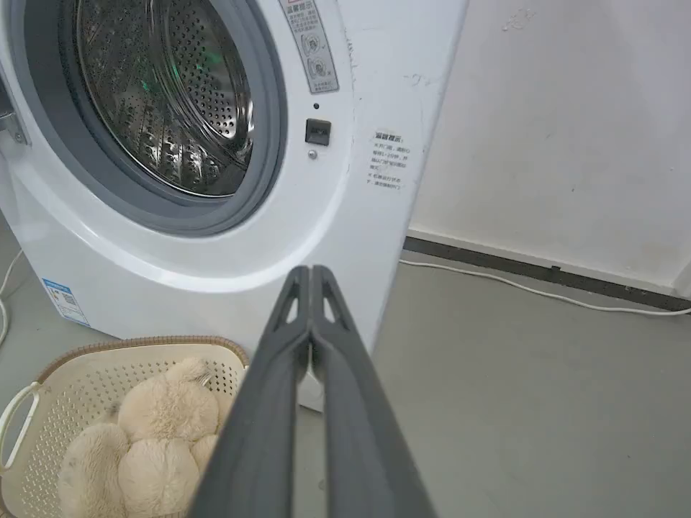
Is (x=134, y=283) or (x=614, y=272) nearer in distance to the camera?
(x=134, y=283)

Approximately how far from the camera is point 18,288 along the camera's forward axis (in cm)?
73.0

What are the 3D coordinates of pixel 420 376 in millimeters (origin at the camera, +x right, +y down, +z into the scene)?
(143, 227, 704)

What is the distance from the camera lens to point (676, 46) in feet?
2.05

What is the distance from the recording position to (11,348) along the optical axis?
2.004 feet

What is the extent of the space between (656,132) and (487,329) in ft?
1.63

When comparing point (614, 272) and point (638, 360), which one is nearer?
point (638, 360)

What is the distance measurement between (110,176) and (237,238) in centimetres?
21.1

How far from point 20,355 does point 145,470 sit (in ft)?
1.48

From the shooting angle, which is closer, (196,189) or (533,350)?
(196,189)

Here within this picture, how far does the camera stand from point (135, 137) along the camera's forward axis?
1.666 feet

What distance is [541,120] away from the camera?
2.443ft

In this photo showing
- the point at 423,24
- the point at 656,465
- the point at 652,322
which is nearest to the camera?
the point at 423,24

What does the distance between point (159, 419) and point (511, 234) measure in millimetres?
848

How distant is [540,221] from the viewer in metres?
0.87

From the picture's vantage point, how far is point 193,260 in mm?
463

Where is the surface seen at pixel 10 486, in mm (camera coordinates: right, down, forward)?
(-383, 264, 343)

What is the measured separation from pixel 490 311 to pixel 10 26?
0.96m

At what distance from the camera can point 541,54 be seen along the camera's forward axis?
2.217 ft

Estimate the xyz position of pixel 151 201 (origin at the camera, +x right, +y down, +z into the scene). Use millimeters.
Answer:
(-271, -81, 460)

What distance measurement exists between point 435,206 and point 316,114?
65.5cm

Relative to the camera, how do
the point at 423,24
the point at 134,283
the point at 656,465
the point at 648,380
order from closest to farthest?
1. the point at 423,24
2. the point at 134,283
3. the point at 656,465
4. the point at 648,380

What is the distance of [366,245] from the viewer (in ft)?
1.17
